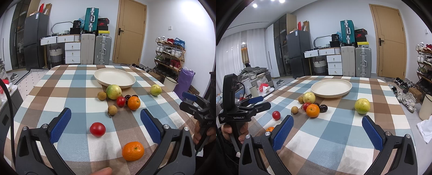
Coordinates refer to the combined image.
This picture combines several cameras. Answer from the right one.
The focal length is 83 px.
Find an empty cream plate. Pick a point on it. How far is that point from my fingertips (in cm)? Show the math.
Where the fingertips would meet: at (328, 116), depth ≈ 12.9 cm
Empty cream plate: at (331, 87), depth ≈ 47.4 cm
Ahead = object depth − fingertip depth = 47.4 − 12.9 = 34.5 cm
Right of the fingertips ≈ 1.8 cm
Down from the fingertips ≈ -6.9 cm
Total distance = √(ahead² + right² + down²) = √(34.5² + 1.8² + (-6.9)²) = 35.2 cm
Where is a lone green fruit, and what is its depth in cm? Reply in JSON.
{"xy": [362, 105], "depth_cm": 23.7}
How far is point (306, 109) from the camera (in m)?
0.264
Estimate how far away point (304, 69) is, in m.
2.427
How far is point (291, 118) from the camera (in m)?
0.105
